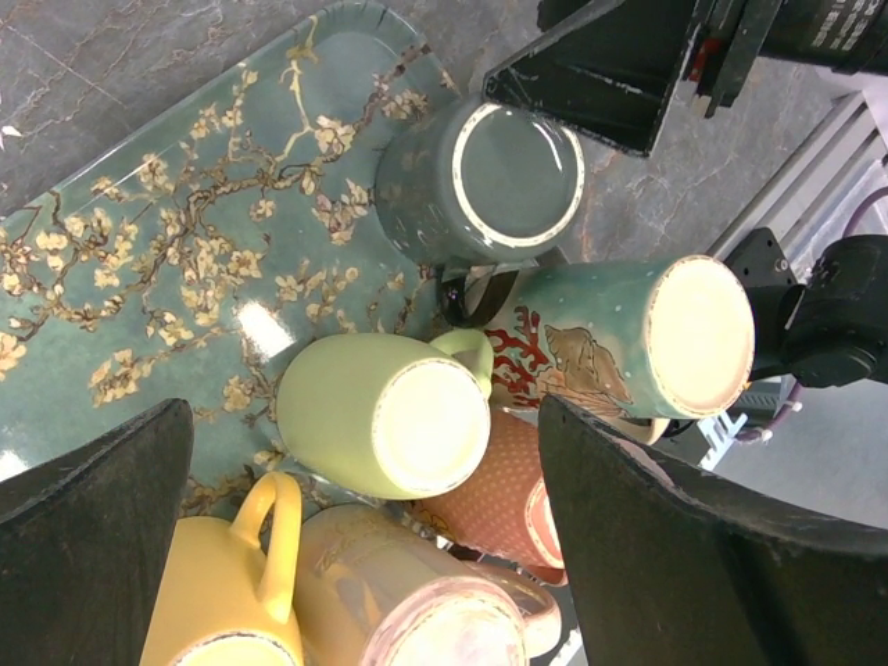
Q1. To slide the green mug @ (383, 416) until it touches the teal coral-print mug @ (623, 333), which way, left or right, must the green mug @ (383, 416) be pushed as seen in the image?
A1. right

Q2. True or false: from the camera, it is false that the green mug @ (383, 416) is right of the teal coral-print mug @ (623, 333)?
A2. true

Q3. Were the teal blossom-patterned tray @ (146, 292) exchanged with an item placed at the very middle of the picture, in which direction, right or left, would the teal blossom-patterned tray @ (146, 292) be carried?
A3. right

